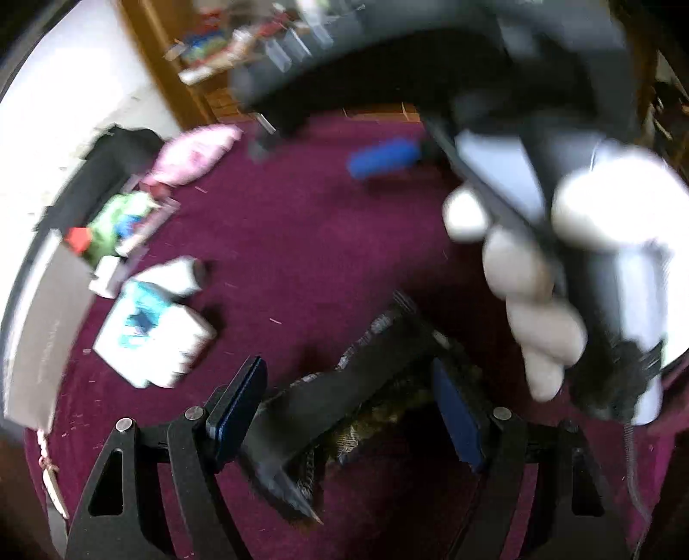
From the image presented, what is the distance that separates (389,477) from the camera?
0.113 metres

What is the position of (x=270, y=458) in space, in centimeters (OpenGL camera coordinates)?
(-3.2, -7.2, -9.4)

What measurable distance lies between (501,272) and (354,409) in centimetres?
8.1

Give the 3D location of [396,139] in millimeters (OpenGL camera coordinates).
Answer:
(53, 159, -240)

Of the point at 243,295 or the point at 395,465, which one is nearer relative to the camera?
the point at 395,465

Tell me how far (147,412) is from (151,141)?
1.418 m

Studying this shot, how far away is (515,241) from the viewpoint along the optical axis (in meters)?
0.067

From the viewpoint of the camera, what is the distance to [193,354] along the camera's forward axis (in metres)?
0.152

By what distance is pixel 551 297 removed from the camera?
6.6cm

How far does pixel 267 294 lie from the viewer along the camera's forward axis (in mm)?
182

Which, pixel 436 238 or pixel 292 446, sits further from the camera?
pixel 436 238

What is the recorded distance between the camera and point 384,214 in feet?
0.641

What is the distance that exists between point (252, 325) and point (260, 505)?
0.397ft

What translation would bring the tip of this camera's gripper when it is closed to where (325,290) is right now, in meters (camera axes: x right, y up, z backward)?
(-0.013, 0.035, -0.044)

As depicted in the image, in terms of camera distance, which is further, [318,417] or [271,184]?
[271,184]

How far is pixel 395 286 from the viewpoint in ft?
0.542

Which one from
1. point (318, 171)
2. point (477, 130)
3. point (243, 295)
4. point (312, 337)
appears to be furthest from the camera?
point (318, 171)

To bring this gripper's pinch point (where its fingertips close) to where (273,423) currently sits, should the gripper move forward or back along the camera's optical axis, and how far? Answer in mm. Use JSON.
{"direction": "back", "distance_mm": 23}

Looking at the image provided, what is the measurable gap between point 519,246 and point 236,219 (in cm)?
23.3

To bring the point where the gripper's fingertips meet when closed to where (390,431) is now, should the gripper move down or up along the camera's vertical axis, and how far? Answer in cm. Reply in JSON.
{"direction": "down", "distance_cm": 3.8}

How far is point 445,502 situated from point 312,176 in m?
0.274

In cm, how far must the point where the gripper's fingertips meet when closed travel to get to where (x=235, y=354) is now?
8.2

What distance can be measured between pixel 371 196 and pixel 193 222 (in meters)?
0.190

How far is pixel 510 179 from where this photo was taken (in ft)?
0.219

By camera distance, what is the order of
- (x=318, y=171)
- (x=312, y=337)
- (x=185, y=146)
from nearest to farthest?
(x=312, y=337)
(x=318, y=171)
(x=185, y=146)

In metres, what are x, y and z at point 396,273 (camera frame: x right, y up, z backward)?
(0.033, 0.012, -0.170)

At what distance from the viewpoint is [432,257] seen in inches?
6.69
